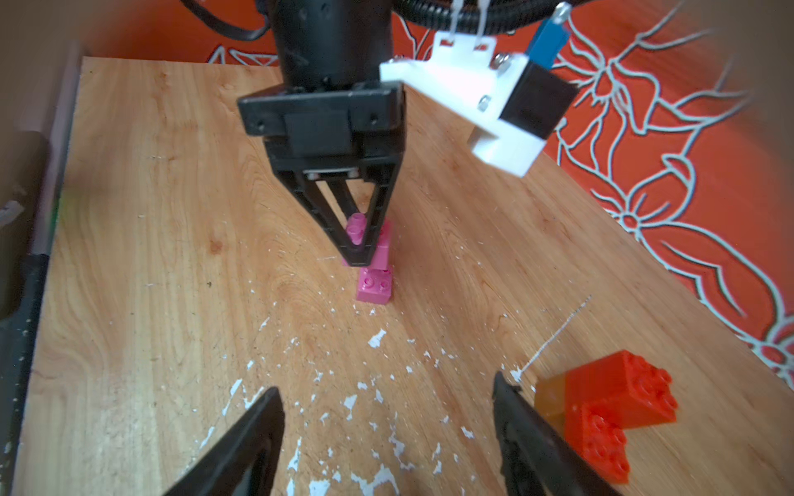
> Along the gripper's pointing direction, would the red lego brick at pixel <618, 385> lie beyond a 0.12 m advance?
No
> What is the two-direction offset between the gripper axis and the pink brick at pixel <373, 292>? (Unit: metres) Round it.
left: 0.02 / down: 0.07
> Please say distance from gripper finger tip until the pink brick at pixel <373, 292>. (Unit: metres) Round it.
0.17
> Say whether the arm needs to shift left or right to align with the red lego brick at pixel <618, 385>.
right
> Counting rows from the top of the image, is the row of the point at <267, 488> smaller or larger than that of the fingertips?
Larger
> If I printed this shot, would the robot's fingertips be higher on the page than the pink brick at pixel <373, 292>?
No
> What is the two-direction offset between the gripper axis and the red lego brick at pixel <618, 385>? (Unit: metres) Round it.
right: 0.15 / down: 0.08
